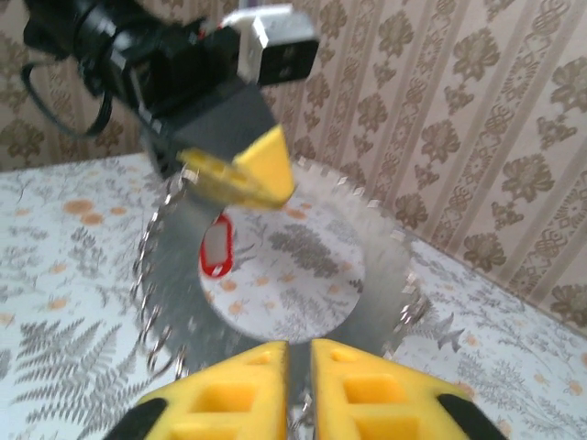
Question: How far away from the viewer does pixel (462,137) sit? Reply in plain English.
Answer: From where the picture was taken, pixel (462,137) is about 56.8 centimetres away.

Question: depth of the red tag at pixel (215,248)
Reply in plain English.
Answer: Relative to the camera, the red tag at pixel (215,248) sits at a depth of 21.1 centimetres.

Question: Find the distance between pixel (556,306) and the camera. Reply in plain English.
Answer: The distance between the lens and pixel (556,306) is 53.3 centimetres.

